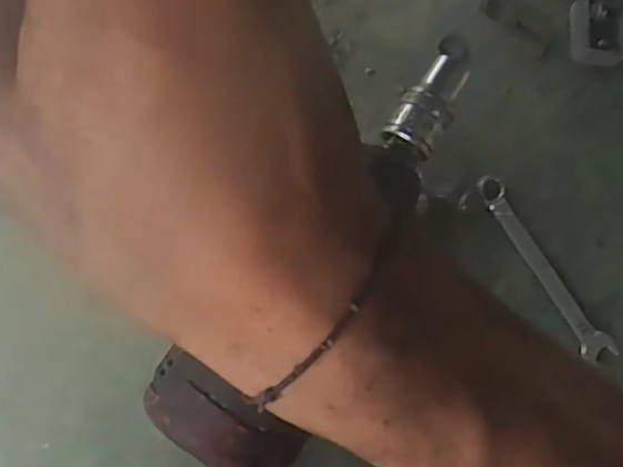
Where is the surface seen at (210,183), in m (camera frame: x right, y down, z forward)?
(-0.017, -0.009, 0.114)

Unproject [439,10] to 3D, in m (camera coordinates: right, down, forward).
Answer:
(0.097, -0.169, 0.504)

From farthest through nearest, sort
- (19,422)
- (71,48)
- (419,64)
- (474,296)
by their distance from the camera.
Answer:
(419,64), (19,422), (474,296), (71,48)

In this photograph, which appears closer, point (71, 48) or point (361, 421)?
point (71, 48)

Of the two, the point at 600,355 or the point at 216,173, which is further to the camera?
the point at 600,355

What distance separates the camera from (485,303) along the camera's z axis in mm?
163

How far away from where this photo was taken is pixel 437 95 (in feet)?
0.854

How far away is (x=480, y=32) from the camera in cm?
50.6

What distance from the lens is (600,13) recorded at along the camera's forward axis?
0.503 meters

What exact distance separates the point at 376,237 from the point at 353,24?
1.257ft

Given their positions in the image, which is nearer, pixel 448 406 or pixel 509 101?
pixel 448 406

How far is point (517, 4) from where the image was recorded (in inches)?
20.10

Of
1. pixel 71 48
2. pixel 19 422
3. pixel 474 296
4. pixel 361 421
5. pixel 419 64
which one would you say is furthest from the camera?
pixel 419 64

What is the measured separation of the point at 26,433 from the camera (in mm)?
436

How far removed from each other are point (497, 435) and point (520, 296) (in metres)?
0.379

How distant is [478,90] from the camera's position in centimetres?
50.2

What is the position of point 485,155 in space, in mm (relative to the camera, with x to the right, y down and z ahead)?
(129, -58, 496)

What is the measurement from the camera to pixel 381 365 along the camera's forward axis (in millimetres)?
134

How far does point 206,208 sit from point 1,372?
38.2 centimetres

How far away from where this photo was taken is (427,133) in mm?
254

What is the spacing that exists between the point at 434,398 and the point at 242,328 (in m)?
0.043

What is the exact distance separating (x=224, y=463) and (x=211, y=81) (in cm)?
15.0

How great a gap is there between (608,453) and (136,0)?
0.137 meters
